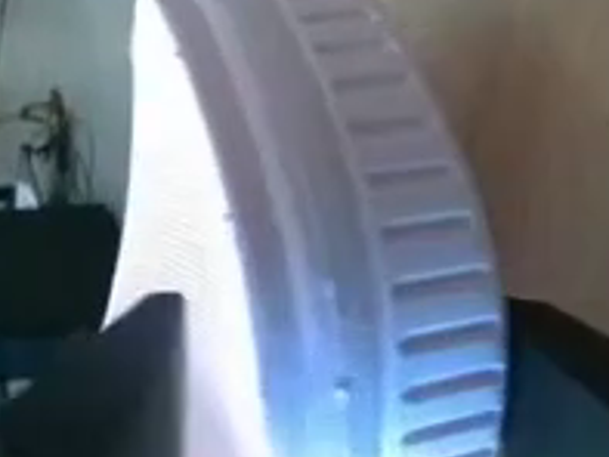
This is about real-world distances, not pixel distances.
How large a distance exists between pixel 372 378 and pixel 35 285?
346.2 centimetres

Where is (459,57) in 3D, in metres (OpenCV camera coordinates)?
(0.019, -0.022, 0.125)

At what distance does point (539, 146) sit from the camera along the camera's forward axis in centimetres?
11.4

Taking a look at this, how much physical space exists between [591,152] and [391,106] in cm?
2.6

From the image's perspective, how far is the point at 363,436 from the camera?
0.294 feet

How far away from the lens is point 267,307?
0.086 meters

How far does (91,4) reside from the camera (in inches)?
145.45

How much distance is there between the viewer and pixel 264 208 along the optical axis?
0.289 ft

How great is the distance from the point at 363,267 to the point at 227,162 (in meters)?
0.015

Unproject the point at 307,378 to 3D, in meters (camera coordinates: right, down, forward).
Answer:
(0.000, 0.013, 0.087)

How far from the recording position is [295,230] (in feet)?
0.285

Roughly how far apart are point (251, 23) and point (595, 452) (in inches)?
1.93

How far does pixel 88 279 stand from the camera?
3.484 metres

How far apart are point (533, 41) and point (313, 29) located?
0.029 m

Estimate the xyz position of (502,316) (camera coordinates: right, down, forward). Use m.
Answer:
(0.018, 0.008, 0.094)

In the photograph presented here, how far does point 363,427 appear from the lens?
0.293ft

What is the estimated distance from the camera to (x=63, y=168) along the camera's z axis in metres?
4.198
